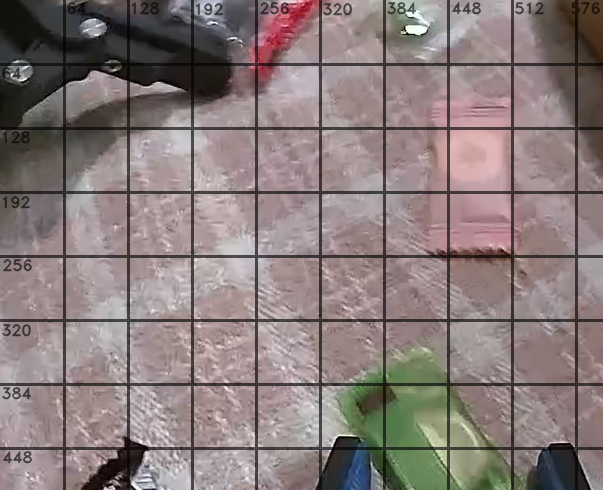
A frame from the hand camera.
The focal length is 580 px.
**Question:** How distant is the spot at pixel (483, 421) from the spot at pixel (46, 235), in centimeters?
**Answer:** The estimated distance from the spot at pixel (483, 421) to the spot at pixel (46, 235) is 13.5 cm.

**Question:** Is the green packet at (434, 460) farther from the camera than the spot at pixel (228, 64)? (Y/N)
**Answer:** N

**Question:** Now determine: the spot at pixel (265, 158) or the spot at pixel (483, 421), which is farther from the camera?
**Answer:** Checking the spot at pixel (265, 158) against the spot at pixel (483, 421), the farther from the camera turns out to be the spot at pixel (265, 158).

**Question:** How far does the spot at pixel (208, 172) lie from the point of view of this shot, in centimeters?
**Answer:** The camera is separated from the spot at pixel (208, 172) by 16.6 cm.

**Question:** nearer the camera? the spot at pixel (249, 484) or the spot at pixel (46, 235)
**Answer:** Looking at the spot at pixel (249, 484) and the spot at pixel (46, 235), what sits nearer the lens is the spot at pixel (249, 484).

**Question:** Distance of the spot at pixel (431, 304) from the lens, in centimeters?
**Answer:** The estimated depth of the spot at pixel (431, 304) from the camera is 13.6 cm.

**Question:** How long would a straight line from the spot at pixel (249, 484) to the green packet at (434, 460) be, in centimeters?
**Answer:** The straight-line distance between the spot at pixel (249, 484) and the green packet at (434, 460) is 4.2 cm.

